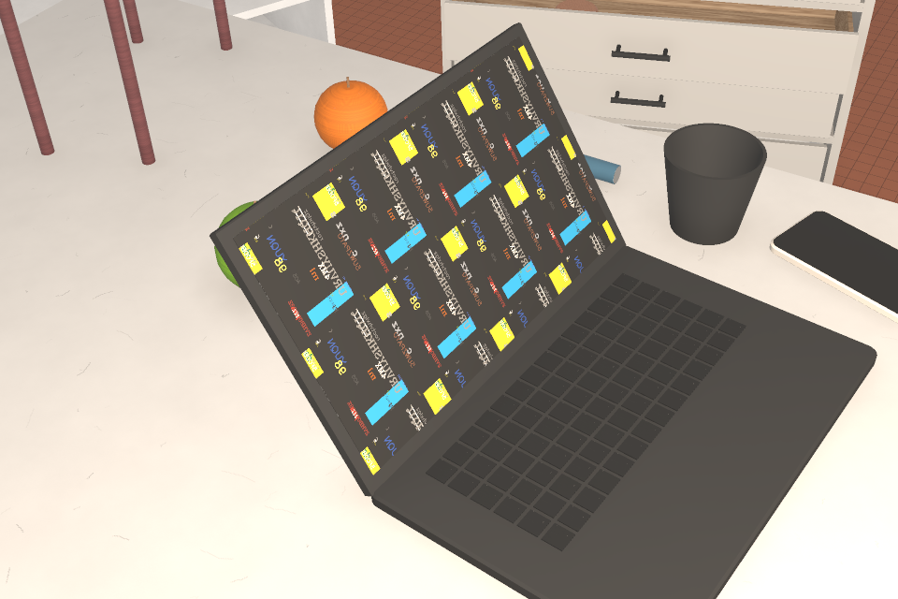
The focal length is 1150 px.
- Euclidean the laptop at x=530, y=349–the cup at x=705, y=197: 20.4 cm
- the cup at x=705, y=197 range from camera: 95.0 cm
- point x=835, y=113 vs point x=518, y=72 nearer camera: Point x=518, y=72
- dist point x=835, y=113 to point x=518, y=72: 150.4 cm
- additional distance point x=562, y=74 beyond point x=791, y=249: 127.3 cm
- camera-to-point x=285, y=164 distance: 110.2 cm
